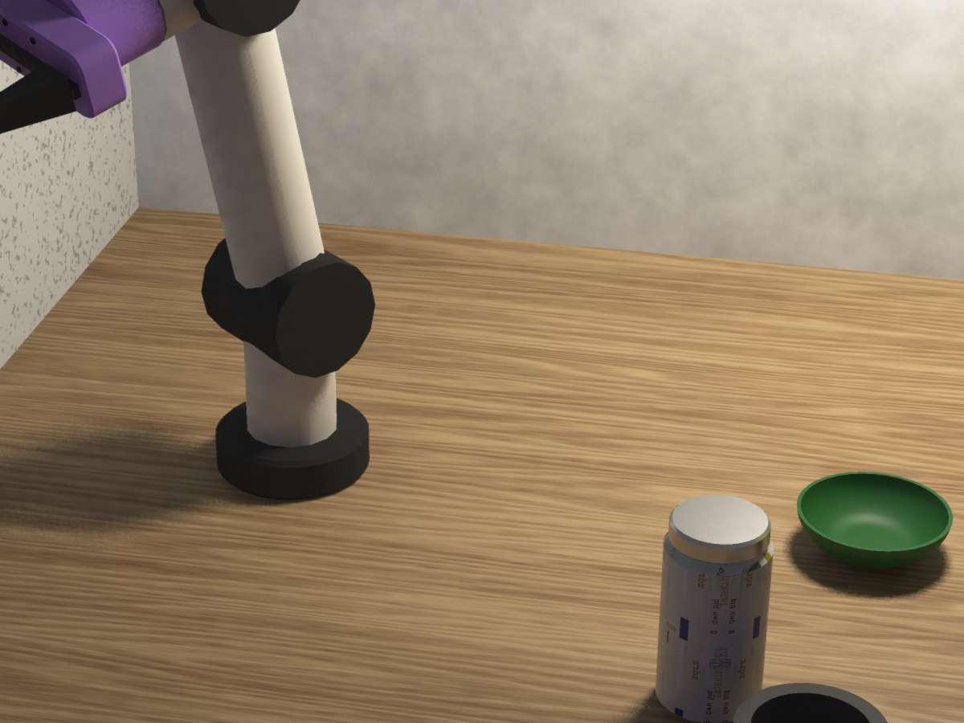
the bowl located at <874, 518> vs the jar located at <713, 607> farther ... the bowl
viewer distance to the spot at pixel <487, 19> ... 2.06 meters
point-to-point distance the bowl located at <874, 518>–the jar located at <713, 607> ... 0.32 meters
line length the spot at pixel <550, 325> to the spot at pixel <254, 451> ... 0.38 meters
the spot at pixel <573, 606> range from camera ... 1.58 meters
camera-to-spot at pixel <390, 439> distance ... 1.80 meters
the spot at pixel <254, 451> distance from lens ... 1.71 meters
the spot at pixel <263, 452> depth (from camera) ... 1.70 meters
